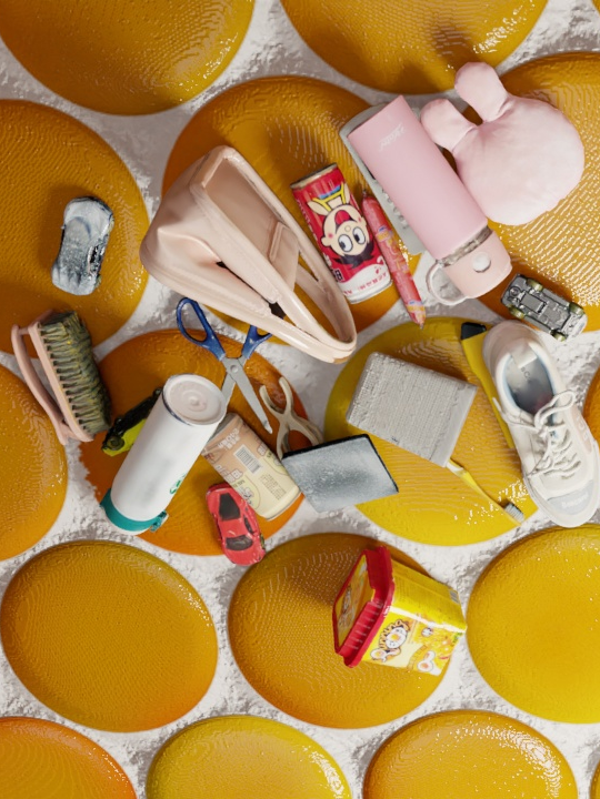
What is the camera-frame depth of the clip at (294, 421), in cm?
111.0
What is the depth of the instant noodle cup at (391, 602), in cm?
114.8
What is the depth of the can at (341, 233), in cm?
102.2
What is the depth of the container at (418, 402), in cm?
105.6
